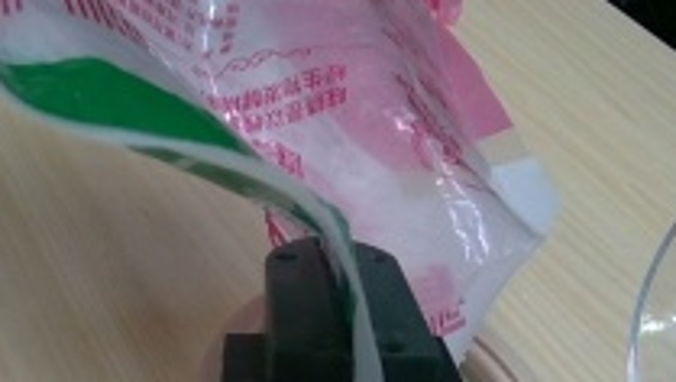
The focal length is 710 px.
Give me the depth of the spot at [587, 318]. Write numbers in words.
three hundred twelve millimetres
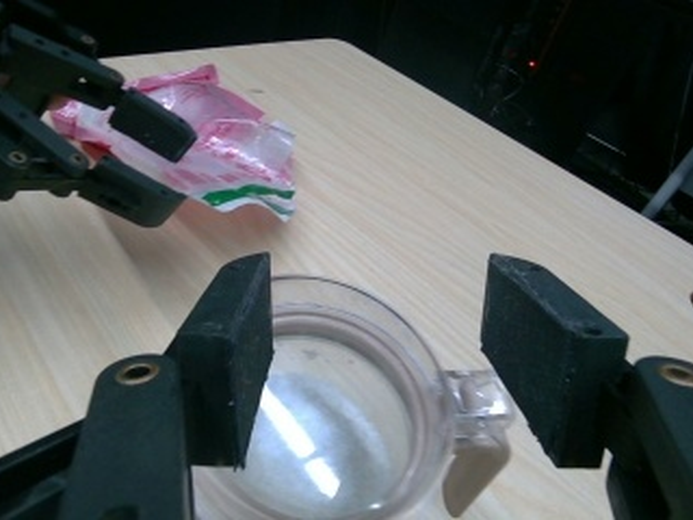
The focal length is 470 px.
Give me the depth of the spot at [594, 289]. Write numbers in words.
three hundred sixty millimetres
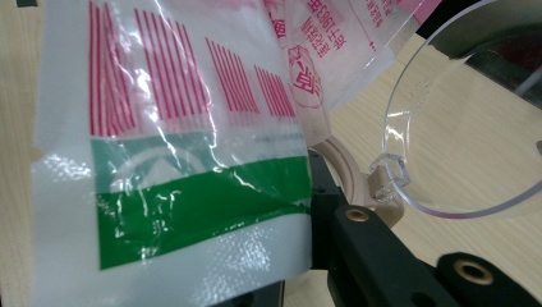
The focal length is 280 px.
Give me the depth of the spot at [37, 33]. Write numbers in words.
three hundred twenty-five millimetres
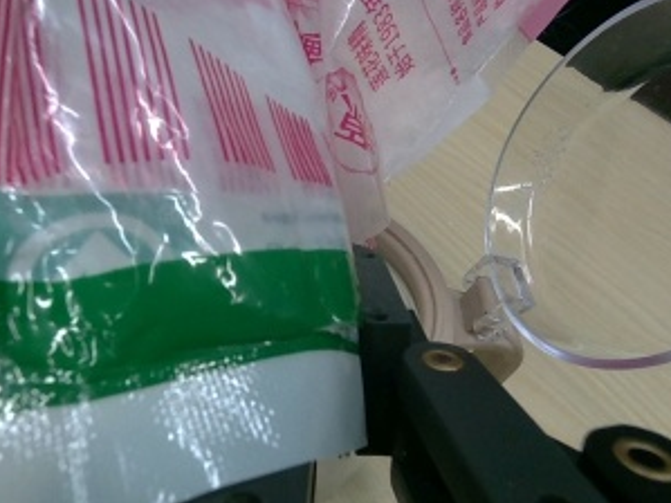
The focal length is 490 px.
Give me the depth of the spot at [371, 488]. Write numbers in words.
one hundred ninety-eight millimetres
